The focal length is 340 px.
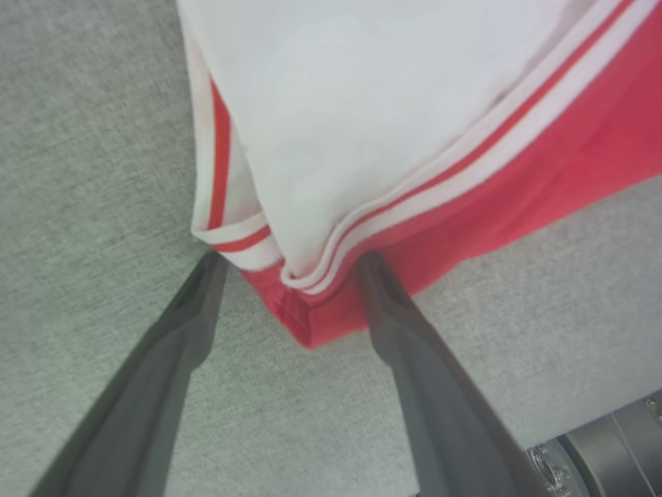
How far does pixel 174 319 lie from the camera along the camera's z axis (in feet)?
0.25

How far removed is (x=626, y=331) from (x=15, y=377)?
228mm

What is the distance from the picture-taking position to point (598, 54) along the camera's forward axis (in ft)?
0.28

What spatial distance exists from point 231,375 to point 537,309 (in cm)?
11.1

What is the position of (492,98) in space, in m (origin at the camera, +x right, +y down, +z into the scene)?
(0.041, -0.039, 0.088)

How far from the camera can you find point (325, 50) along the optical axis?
0.256ft

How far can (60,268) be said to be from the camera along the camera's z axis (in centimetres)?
9.0

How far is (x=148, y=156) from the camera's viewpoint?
0.08m

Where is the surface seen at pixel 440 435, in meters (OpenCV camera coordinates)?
(0.020, 0.034, 0.063)

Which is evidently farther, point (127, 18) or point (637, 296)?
point (637, 296)

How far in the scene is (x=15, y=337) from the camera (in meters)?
0.10

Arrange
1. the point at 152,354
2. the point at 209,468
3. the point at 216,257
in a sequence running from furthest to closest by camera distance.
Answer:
the point at 209,468, the point at 216,257, the point at 152,354

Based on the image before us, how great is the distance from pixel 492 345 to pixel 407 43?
108mm

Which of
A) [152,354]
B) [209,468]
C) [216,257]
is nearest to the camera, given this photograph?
[152,354]

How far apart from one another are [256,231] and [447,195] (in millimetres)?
53

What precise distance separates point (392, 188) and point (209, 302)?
5.7cm

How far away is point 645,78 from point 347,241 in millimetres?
94

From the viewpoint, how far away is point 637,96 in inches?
3.79

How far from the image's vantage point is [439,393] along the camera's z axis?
66mm

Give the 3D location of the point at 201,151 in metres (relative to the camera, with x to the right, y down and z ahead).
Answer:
(-0.033, -0.025, 0.083)

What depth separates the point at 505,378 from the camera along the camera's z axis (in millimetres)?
142

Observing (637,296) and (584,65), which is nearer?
(584,65)

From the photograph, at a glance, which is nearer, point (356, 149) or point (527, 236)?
point (356, 149)
